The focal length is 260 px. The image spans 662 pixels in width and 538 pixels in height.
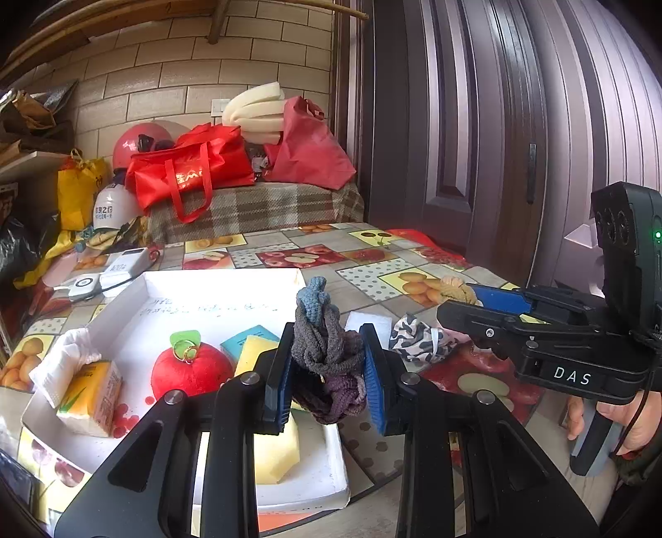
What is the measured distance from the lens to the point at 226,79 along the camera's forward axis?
813 millimetres

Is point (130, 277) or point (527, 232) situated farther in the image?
point (527, 232)

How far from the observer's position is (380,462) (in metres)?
0.138

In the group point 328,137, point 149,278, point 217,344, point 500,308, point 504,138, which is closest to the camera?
point 500,308

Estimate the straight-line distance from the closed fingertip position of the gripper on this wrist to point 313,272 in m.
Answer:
0.319

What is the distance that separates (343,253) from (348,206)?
37.2cm

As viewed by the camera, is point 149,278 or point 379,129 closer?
point 149,278

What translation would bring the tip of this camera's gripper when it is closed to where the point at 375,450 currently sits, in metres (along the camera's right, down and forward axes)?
(0.035, 0.094, 0.018)

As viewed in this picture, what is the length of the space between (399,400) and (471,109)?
0.908 m

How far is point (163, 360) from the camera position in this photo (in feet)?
0.495

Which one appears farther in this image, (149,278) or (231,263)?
(231,263)

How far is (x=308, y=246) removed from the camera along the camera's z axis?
0.586m

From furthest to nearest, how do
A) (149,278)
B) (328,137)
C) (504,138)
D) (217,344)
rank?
(328,137)
(504,138)
(149,278)
(217,344)

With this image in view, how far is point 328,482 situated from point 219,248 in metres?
0.538

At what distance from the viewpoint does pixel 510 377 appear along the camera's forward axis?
7.87 inches

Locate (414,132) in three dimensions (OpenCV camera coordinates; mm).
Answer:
(347, -551, 864)

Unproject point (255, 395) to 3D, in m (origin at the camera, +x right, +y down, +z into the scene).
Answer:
(-0.023, 0.039, 0.072)

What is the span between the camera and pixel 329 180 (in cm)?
79.3

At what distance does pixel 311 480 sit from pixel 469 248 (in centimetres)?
81.7

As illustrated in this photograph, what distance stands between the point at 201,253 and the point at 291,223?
35.7 centimetres

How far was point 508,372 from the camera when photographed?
208 mm

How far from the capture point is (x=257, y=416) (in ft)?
0.220

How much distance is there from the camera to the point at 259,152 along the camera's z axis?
0.871m

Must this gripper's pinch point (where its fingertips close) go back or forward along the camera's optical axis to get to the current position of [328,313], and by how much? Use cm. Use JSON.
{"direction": "back", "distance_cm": 3.6}

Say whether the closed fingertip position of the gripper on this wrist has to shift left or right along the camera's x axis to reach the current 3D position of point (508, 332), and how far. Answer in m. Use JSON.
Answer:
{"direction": "right", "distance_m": 0.097}

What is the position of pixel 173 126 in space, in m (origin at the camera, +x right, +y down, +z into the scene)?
(-0.568, -0.533, 0.703)

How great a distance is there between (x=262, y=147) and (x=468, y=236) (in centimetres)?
80.2
